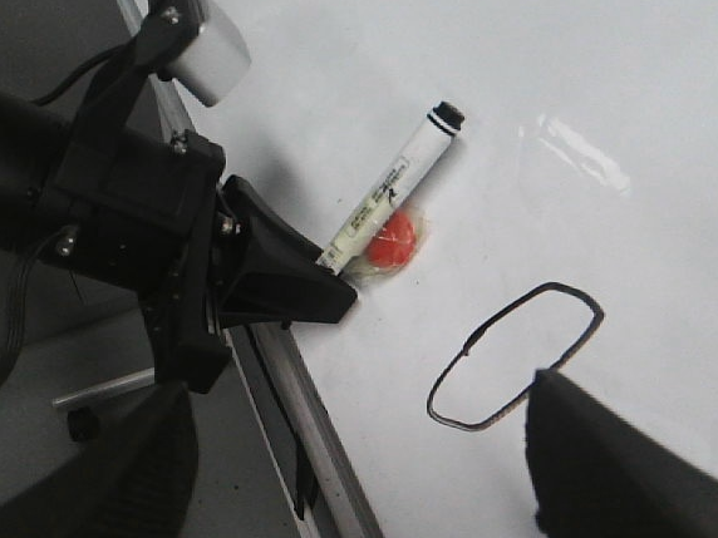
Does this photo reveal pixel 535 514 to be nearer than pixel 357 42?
Yes

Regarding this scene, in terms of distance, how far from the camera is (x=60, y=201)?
214 millimetres

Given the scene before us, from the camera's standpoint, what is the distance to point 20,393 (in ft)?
4.096

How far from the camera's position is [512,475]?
235 mm

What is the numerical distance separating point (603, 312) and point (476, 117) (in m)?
0.104

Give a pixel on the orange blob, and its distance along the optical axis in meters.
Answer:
(393, 243), 0.281 meters

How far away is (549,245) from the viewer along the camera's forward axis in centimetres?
23.9

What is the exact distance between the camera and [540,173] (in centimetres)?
24.6

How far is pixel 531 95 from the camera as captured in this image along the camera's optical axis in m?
0.254

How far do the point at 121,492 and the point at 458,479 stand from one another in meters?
0.190

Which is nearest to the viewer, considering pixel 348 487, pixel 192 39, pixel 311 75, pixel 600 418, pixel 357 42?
pixel 600 418

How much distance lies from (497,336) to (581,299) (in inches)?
1.47

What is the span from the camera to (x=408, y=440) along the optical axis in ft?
0.885

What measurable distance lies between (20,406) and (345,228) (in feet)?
3.903

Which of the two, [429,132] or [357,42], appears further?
[357,42]

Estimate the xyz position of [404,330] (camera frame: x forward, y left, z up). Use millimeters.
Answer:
(281, -21, -28)

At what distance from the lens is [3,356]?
0.251 metres

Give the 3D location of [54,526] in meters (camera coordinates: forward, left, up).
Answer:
(0.069, 0.033, -0.028)
